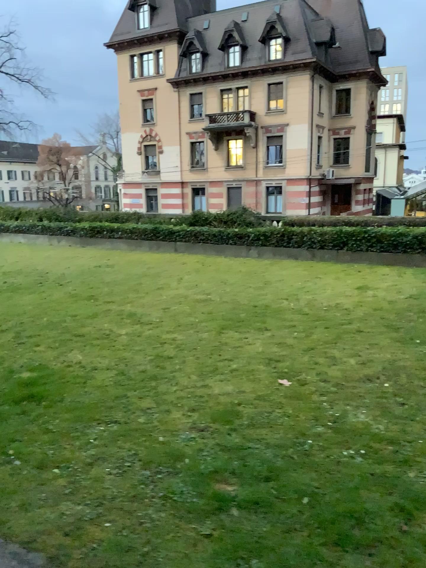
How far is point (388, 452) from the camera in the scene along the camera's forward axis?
106 inches

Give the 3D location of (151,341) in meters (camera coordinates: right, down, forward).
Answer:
(-0.61, 0.64, 4.70)

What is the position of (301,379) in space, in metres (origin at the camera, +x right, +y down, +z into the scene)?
(0.71, 0.81, 3.74)

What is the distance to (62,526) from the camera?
2.17 meters

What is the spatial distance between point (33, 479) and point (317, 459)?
156 cm

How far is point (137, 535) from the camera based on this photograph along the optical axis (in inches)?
83.0

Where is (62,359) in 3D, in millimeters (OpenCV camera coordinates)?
(-1353, 737, 4262)

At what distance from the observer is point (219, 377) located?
3852 millimetres

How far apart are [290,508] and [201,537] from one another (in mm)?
452

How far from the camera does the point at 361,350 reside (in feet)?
14.2

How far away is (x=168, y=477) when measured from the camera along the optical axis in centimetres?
254

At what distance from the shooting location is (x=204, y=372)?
13.0 feet

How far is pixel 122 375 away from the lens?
3932 mm

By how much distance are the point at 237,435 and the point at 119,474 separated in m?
0.76

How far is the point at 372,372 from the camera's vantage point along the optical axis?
3.82 metres

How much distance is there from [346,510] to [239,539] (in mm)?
533
